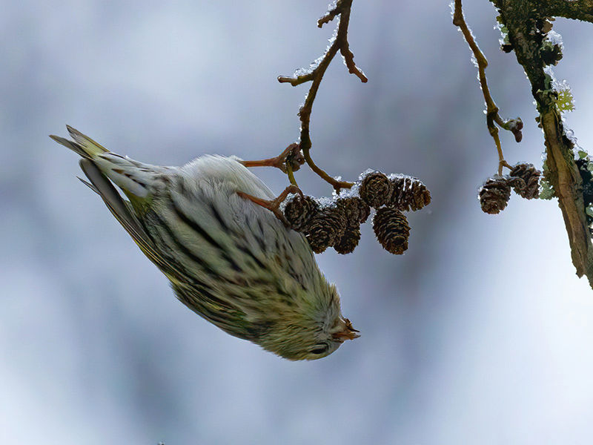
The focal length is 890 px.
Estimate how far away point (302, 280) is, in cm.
31.6
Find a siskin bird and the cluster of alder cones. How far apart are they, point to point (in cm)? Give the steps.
Siskin bird: pixel (222, 248), depth ≈ 31.3 cm
Cluster of alder cones: pixel (356, 211), depth ≈ 28.5 cm
Gap across the image ≈ 4.7 cm
Depth gap = 31.3 - 28.5 = 2.8 cm
Total distance = sqrt(gap across the image^2 + depth gap^2) = sqrt(4.7^2 + 2.8^2) = 5.5 cm
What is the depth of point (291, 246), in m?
0.312
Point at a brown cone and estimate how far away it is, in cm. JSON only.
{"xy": [391, 230], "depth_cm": 28.0}
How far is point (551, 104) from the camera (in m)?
0.262
